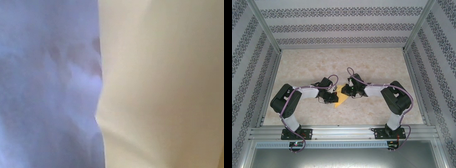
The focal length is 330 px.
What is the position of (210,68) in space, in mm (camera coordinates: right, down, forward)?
(28, -4, 92)

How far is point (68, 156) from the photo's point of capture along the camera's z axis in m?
0.17

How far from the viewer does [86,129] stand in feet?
0.51

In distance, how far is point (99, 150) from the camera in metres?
0.15

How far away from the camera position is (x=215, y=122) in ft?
0.31

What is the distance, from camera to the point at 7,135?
0.754ft

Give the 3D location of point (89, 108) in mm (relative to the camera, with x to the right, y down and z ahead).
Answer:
(-10, 11, 149)

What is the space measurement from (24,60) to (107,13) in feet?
0.26

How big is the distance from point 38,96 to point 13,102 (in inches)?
1.44

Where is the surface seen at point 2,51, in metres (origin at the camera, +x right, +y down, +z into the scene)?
(-0.067, -0.020, 0.211)

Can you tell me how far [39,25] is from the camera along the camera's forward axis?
170mm

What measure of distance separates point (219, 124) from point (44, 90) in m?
0.11

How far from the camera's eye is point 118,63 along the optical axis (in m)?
0.12

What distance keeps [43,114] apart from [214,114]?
11.3 cm

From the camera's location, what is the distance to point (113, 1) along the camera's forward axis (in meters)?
0.12

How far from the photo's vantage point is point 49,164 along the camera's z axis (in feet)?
0.62
